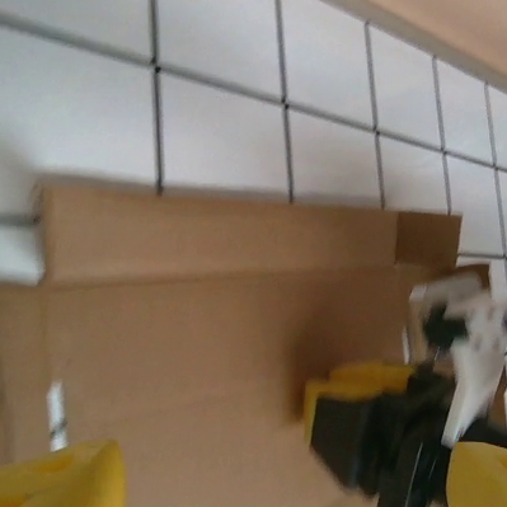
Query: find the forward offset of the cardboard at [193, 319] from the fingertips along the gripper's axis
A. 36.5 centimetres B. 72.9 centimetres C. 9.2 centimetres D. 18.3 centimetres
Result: D. 18.3 centimetres
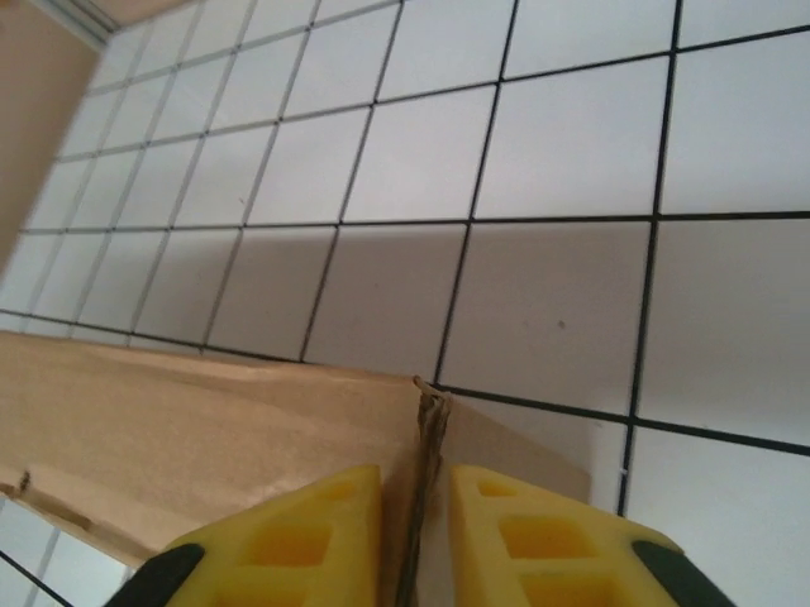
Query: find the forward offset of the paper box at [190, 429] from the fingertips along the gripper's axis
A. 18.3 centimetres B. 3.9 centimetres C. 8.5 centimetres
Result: B. 3.9 centimetres
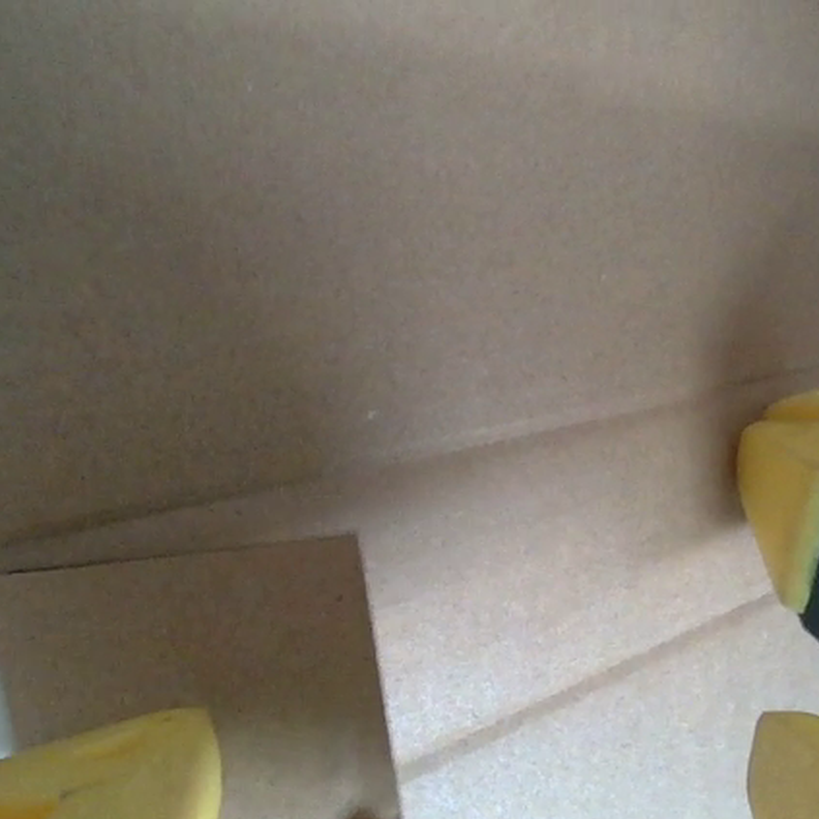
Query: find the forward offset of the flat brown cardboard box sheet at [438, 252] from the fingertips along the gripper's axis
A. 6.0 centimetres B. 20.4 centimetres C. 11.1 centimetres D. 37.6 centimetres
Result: A. 6.0 centimetres
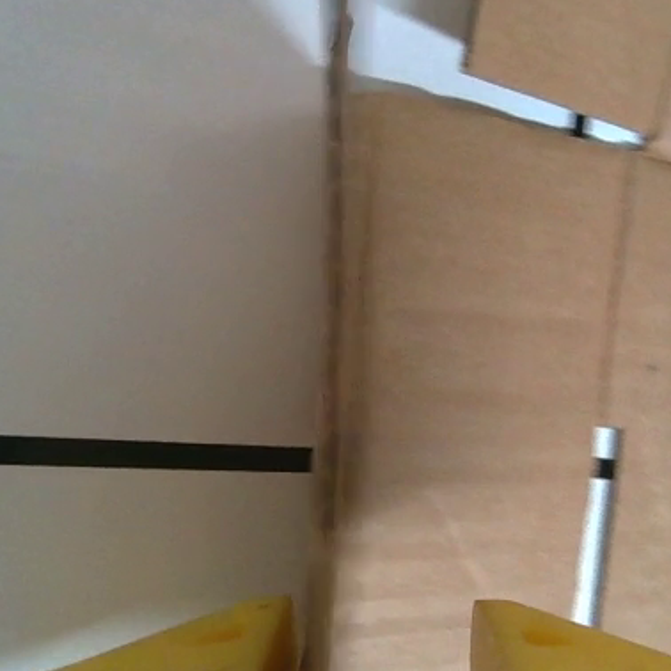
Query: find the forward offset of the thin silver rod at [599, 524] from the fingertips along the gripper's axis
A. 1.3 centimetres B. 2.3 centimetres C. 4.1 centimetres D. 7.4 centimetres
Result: C. 4.1 centimetres
